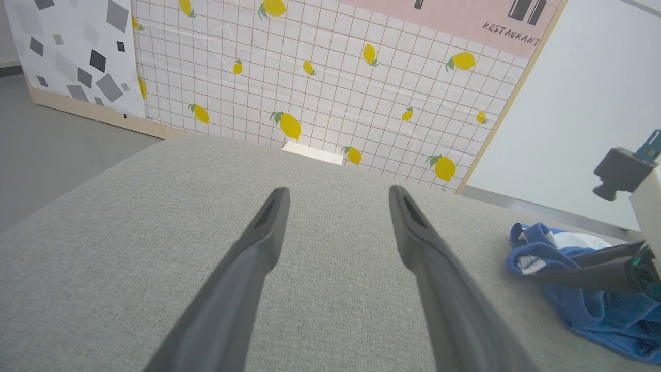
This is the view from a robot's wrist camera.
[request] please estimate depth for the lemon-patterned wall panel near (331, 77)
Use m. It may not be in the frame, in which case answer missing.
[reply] 0.818 m
